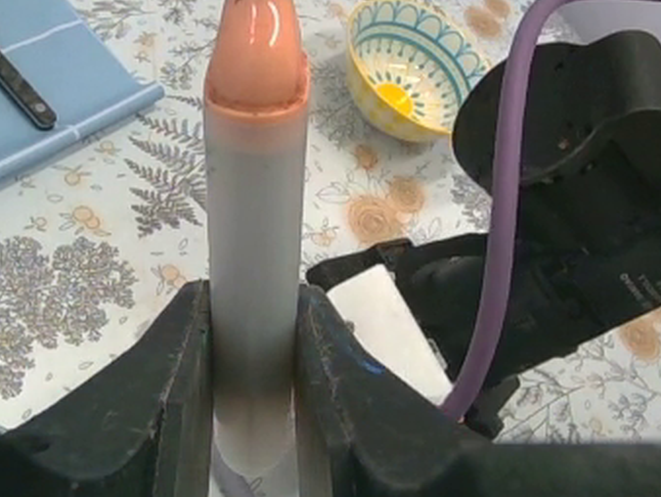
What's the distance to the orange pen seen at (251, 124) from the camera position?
About 9.8 cm.

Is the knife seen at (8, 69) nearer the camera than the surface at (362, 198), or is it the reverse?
The knife seen at (8, 69).

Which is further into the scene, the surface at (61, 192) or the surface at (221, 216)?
The surface at (61, 192).

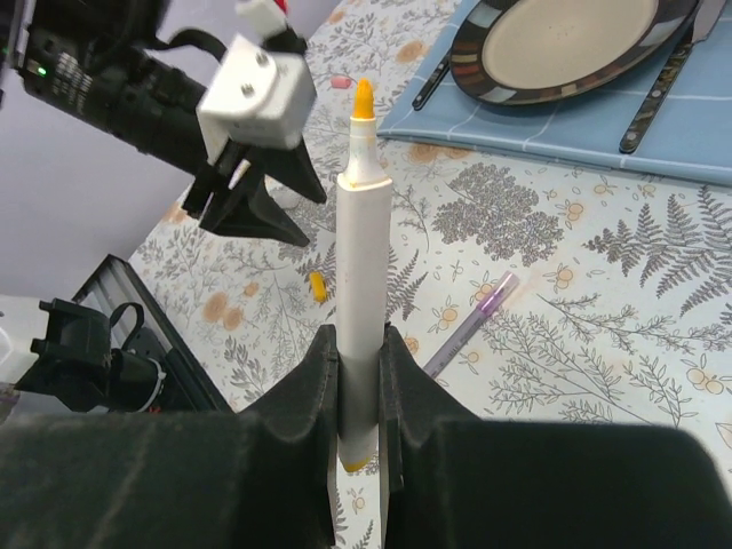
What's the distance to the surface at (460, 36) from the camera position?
About 49.4 cm.

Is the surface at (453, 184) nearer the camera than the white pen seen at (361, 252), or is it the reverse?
The white pen seen at (361, 252).

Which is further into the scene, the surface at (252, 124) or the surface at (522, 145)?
The surface at (522, 145).

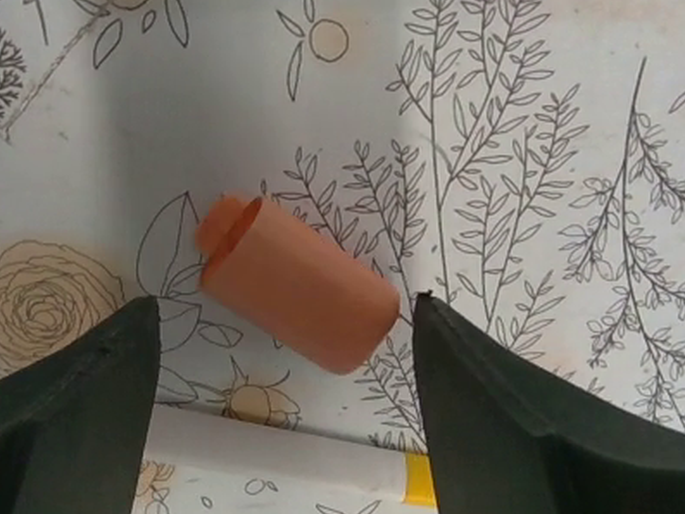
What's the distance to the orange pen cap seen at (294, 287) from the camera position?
About 13.8 cm.

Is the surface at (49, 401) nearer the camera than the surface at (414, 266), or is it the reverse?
The surface at (49, 401).

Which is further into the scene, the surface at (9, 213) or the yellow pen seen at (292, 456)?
The yellow pen seen at (292, 456).

